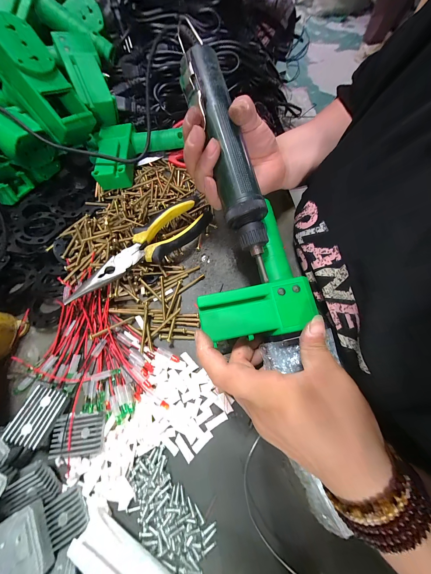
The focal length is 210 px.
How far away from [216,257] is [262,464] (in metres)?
0.218

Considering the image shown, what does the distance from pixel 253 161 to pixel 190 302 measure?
0.591 feet

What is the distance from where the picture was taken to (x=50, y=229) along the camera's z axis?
291mm

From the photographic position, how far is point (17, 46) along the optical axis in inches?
9.52

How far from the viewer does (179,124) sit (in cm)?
35.2

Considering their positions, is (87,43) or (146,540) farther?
(87,43)

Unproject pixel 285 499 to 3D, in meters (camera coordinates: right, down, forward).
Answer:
(0.061, 0.184, 0.184)

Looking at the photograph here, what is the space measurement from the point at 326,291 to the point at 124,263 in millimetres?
217

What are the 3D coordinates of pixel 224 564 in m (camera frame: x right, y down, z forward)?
(0.007, 0.220, 0.168)

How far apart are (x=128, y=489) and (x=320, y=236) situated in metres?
0.297

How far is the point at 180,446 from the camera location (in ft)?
0.654

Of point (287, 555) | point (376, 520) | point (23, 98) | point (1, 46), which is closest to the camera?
point (376, 520)

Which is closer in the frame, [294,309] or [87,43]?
[294,309]

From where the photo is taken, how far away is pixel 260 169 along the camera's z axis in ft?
0.798

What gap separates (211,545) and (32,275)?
331mm

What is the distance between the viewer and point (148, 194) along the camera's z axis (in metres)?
0.307

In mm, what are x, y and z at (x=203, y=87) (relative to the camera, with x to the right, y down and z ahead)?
(-12, -194, 206)

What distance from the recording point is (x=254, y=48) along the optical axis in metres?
0.400

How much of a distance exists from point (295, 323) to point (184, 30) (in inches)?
13.47

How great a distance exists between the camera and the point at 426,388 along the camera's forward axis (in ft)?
0.486

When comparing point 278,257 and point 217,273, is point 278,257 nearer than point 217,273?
Yes

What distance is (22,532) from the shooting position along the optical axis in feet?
0.526

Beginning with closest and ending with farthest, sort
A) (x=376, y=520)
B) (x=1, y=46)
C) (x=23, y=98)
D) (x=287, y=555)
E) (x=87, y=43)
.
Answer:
(x=376, y=520), (x=287, y=555), (x=1, y=46), (x=23, y=98), (x=87, y=43)
